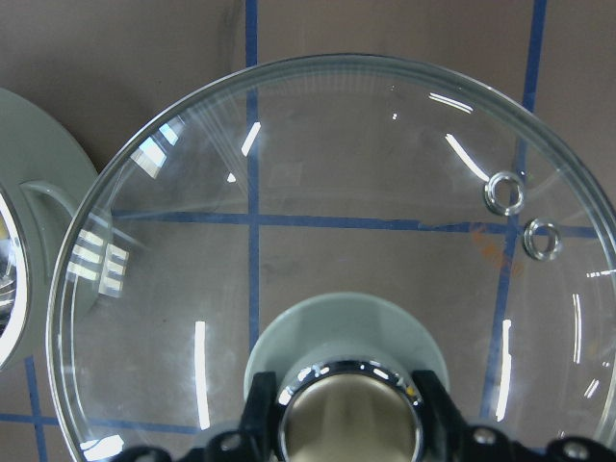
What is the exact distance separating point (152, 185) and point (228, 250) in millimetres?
200

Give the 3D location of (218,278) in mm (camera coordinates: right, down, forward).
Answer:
(-84, 45, 395)

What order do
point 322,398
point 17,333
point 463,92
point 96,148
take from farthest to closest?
point 96,148 → point 17,333 → point 463,92 → point 322,398

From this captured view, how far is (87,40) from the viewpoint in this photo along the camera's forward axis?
0.390m

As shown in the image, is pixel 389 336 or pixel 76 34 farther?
pixel 76 34

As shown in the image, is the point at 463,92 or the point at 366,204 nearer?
the point at 463,92

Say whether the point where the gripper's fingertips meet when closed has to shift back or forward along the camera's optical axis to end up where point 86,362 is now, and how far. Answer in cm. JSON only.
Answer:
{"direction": "forward", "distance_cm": 3.2}

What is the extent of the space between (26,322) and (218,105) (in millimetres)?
238

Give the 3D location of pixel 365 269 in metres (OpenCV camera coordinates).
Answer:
(0.049, 0.040, 0.424)

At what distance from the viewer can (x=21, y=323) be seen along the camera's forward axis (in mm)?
306

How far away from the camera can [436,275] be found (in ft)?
1.374

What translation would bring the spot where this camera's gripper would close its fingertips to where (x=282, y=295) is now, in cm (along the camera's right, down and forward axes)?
(-4.1, 0.5, 27.1)

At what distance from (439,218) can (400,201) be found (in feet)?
0.145

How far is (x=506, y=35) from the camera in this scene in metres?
0.365

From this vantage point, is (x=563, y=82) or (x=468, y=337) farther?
(x=468, y=337)

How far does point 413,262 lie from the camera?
41.8 cm

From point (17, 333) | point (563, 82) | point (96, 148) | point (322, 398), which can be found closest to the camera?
point (322, 398)

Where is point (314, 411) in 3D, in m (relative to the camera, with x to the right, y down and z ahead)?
(0.000, 0.052, 0.125)

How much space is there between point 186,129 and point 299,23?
236 millimetres

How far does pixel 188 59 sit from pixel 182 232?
15.4cm

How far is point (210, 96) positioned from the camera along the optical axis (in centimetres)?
17.5

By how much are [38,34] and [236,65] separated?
179 millimetres

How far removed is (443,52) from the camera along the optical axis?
37.2cm

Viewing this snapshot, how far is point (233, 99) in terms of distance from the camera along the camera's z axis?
0.179 metres

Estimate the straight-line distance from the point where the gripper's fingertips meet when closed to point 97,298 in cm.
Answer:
11.5

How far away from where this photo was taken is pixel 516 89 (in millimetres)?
375

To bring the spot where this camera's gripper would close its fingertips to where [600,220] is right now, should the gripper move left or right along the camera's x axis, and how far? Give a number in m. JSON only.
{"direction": "right", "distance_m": 0.101}
